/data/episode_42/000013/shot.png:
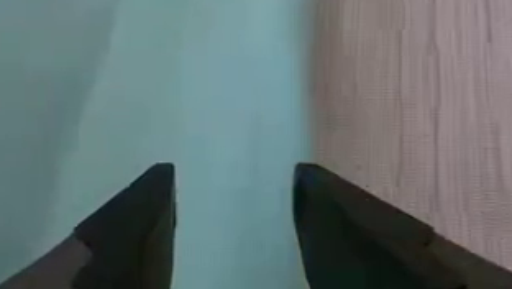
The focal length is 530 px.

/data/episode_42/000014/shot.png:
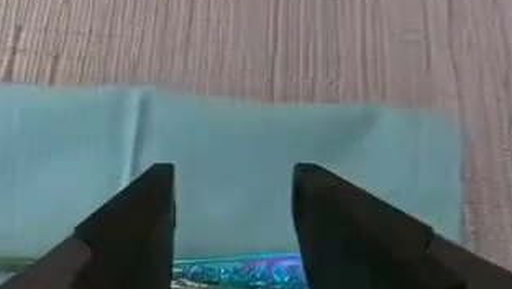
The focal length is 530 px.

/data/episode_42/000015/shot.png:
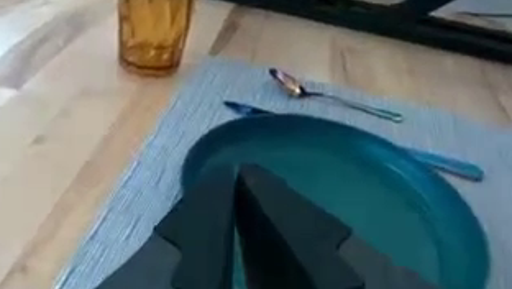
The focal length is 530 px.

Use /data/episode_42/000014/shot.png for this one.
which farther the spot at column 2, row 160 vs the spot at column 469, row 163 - the spot at column 469, row 163
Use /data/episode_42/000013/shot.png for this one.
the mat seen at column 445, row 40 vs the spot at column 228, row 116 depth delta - 1.1 inches
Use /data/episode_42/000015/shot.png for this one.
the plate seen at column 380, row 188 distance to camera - 17.5 inches
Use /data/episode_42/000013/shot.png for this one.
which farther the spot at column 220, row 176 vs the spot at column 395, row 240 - the spot at column 220, row 176
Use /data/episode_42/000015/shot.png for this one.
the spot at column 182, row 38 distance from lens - 21.1 inches
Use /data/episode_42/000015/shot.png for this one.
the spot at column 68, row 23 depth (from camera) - 23.7 inches
